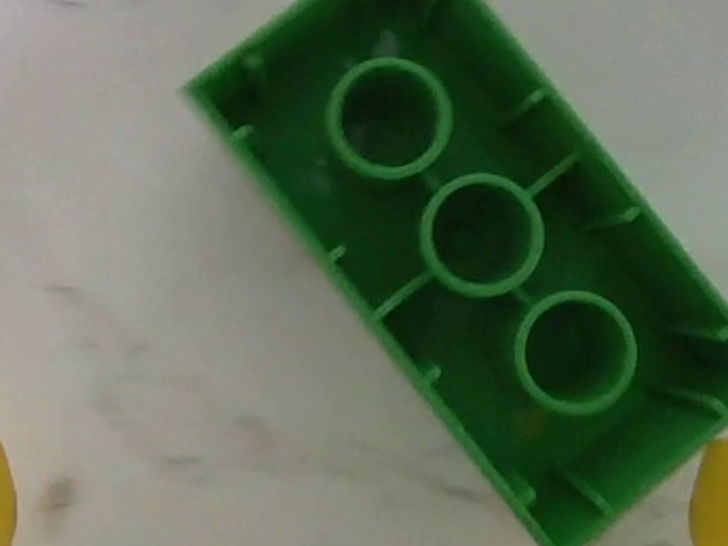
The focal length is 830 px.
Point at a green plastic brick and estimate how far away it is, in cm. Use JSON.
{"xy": [518, 277], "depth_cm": 9.5}
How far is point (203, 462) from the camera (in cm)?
10.7
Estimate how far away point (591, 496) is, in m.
0.094
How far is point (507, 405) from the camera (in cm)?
10.6
